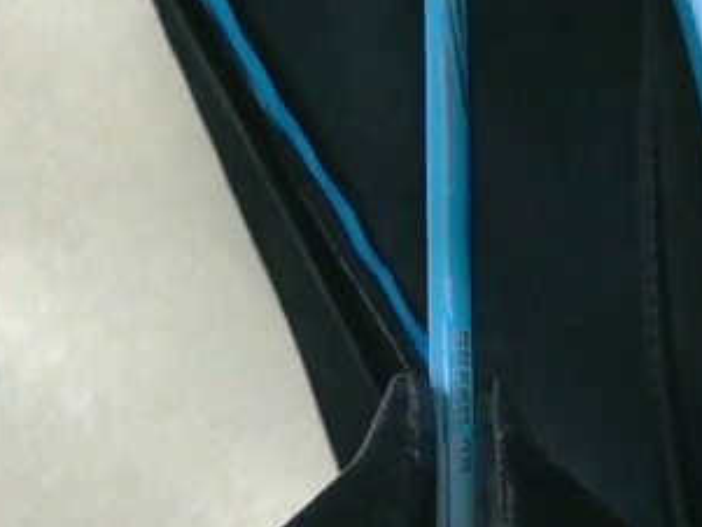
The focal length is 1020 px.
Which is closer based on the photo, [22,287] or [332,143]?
[332,143]

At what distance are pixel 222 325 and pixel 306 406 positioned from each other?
3.1 cm

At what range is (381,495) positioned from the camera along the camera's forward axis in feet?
0.318

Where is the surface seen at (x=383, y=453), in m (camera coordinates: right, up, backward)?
(0.004, -0.021, -0.109)

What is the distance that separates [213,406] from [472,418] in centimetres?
16.5

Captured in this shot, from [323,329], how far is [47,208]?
3.16 inches

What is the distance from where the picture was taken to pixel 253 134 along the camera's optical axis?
0.270m

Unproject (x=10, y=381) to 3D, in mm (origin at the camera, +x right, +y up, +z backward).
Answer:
(-90, -32, -283)

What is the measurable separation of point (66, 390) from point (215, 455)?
1.72 inches

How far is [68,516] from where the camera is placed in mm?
281

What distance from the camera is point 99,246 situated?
28.0cm

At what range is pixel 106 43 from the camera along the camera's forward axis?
28.0 centimetres

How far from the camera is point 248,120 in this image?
270mm

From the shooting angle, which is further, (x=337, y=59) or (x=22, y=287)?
(x=22, y=287)

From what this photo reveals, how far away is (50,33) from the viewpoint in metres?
0.281

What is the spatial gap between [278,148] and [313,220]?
2.1cm

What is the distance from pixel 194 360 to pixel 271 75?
0.256ft

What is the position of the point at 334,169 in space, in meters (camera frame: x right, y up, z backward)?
(-0.003, 0.024, -0.262)

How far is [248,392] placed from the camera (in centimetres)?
27.6

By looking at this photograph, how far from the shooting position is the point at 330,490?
0.325 feet
